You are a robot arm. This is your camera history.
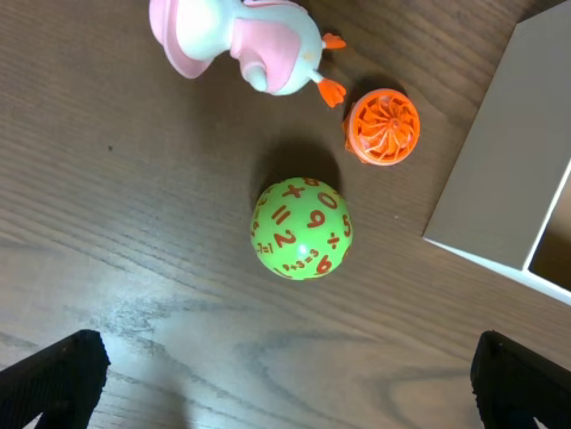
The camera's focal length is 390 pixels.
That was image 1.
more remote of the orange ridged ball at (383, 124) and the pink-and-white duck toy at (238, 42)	the orange ridged ball
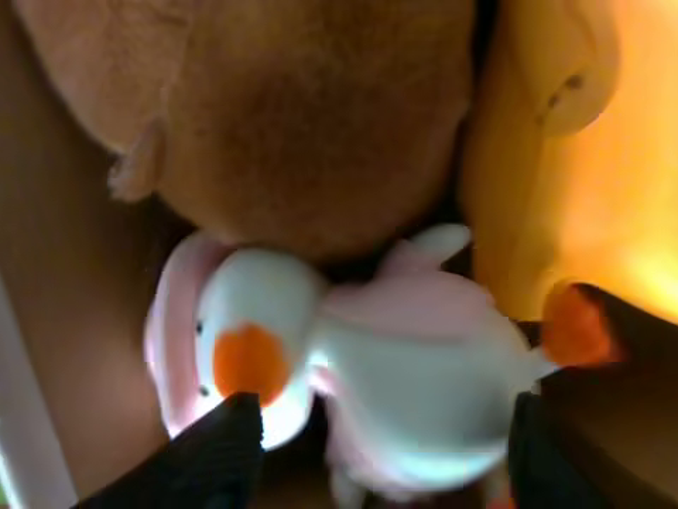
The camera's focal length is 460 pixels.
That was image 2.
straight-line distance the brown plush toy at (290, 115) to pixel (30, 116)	57 mm
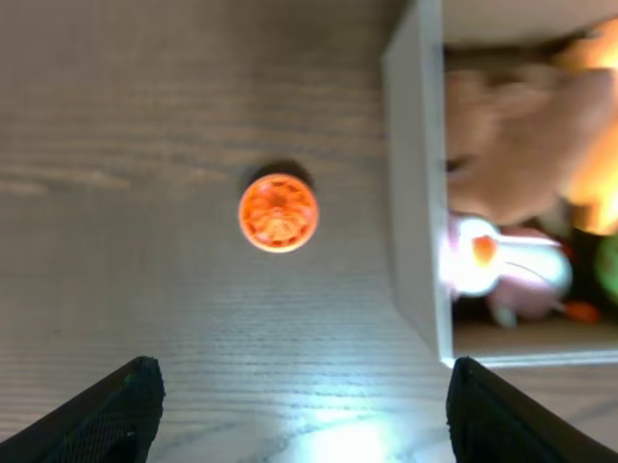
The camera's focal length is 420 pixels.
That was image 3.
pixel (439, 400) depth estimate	313 mm
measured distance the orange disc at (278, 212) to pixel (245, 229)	25 mm
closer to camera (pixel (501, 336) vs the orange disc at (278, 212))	pixel (501, 336)
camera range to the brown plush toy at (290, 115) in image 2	86 mm
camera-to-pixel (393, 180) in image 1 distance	299 mm
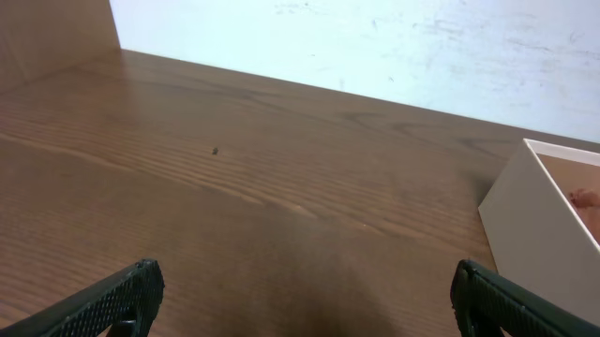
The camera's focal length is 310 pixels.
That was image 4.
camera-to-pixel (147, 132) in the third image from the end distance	94 mm
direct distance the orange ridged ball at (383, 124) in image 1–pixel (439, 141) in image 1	67 mm
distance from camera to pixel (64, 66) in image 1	245 mm
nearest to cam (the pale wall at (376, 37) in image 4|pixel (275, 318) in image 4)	pixel (275, 318) in image 4
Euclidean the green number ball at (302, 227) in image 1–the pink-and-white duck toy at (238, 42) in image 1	113 mm
